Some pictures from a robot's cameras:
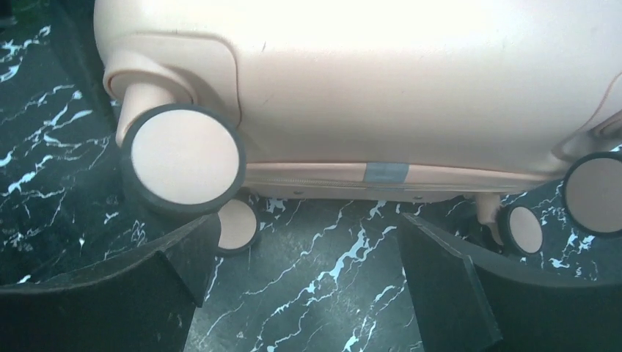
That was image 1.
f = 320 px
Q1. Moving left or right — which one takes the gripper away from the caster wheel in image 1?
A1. Left.

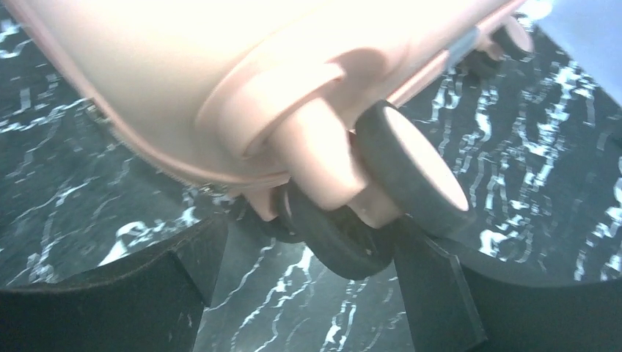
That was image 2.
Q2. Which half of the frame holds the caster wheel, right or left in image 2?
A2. Right.

